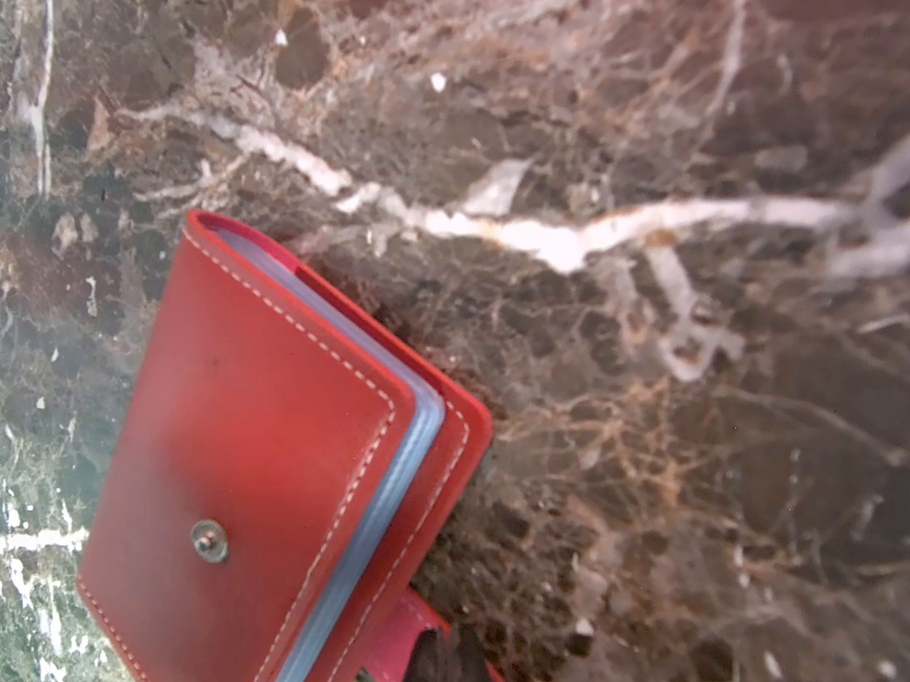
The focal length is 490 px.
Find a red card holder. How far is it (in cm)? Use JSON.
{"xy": [267, 422], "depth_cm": 9.5}
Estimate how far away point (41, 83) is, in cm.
16.8
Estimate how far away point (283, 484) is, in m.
0.093
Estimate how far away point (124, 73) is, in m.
0.145
